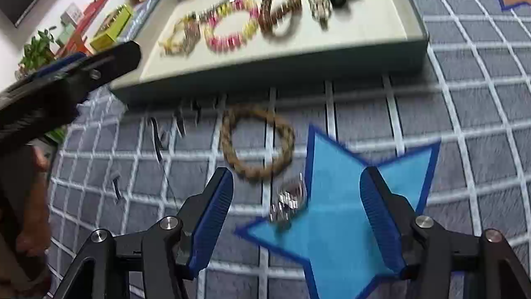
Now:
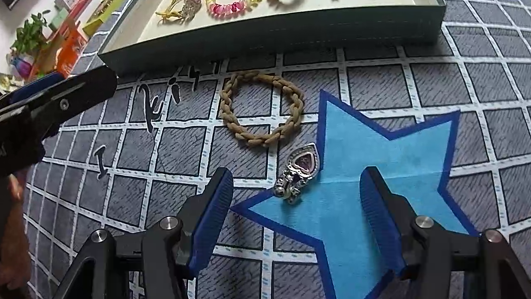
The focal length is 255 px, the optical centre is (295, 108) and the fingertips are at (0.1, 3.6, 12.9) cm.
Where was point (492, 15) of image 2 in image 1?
[483, 33]
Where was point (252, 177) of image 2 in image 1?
[249, 204]
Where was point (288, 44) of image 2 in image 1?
[281, 77]
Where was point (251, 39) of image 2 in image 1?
[246, 73]
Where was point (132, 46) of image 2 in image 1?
[137, 82]
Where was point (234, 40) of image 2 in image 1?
[231, 74]
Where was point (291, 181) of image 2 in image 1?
[283, 208]
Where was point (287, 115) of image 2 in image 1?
[279, 149]
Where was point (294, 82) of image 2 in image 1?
[285, 116]
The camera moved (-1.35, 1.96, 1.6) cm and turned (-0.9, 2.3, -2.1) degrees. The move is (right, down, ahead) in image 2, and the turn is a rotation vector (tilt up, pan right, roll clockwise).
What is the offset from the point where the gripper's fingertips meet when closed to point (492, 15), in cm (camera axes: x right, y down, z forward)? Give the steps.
Same point in image 1: (483, 33)
Lens distortion: too large to triangulate
Depth by eye ≈ 16.9 cm
Right of the camera ≈ 18.0 cm
Down from the camera ≈ -8.5 cm
Offset = (right, down, depth) − fingertips = (18.0, -8.5, 16.9) − (0.1, 3.6, 12.9) = (17.9, -12.1, 4.0) cm
Would closing now pinch that exact spot? no
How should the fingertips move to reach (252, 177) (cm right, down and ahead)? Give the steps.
Same point in image 1: (249, 204)
Lens distortion: too large to triangulate
Depth by eye ≈ 13.7 cm
Right of the camera = (x − centre x) × depth ÷ focal length = (252 − 295) × 13.7 ÷ 255 = -2.3 cm
Down from the camera = (y − centre y) × depth ÷ focal length = (177 − 108) × 13.7 ÷ 255 = 3.7 cm
Offset = (right, down, depth) − fingertips = (-2.3, 3.7, 13.7) − (0.1, 3.6, 12.9) = (-2.4, 0.1, 0.8) cm
Would closing now pinch that exact spot? maybe
